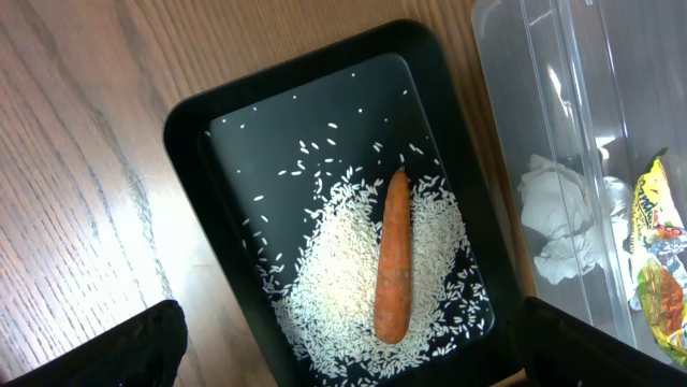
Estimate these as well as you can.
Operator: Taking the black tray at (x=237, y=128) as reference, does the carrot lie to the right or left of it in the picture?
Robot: right
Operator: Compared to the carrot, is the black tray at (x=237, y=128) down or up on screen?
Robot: up
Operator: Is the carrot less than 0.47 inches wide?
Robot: no
